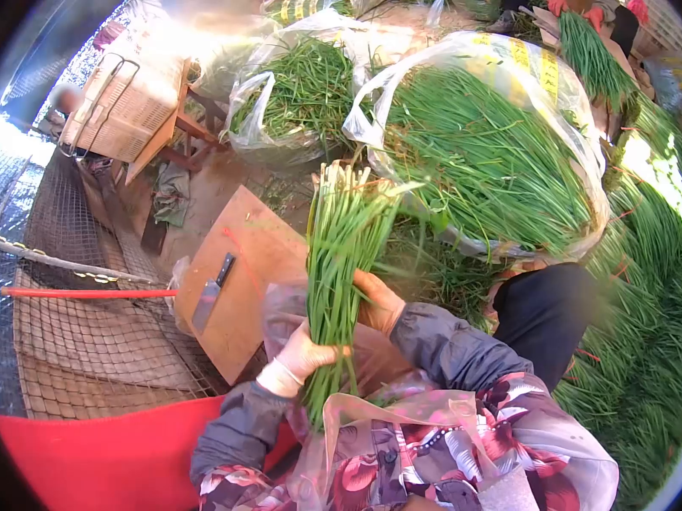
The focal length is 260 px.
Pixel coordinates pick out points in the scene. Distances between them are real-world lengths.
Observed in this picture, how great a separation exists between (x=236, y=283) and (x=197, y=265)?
0.20 meters

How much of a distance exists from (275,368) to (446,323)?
0.760ft

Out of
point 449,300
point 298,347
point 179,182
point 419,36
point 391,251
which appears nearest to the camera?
point 298,347

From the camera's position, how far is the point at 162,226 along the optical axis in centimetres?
125.3

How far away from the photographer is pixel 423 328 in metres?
0.32

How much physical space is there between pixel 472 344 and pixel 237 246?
1.972ft

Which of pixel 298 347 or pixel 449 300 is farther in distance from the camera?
pixel 449 300

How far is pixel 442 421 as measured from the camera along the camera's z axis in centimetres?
19.3

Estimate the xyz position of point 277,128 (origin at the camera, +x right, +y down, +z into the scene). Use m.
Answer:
(-0.176, -0.345, 0.637)

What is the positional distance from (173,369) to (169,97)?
968mm

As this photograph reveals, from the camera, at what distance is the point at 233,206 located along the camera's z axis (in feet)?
2.29

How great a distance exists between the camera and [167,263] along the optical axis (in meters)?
1.14

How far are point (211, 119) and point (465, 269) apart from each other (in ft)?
4.26

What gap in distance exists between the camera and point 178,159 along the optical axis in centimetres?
111.8

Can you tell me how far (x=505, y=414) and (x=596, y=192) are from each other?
496 mm

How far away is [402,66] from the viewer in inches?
18.80

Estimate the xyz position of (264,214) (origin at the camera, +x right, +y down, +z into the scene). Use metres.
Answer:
(-0.201, -0.107, 0.664)

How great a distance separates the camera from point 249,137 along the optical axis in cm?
60.0

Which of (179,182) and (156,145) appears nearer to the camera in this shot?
(156,145)

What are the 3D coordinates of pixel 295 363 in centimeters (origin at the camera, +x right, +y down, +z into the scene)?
(-6.0, 13.9, 31.5)

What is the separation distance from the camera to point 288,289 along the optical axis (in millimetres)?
475

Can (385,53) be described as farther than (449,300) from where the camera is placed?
Yes

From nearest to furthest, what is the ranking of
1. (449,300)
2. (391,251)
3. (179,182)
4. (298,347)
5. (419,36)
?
(298,347), (449,300), (391,251), (419,36), (179,182)
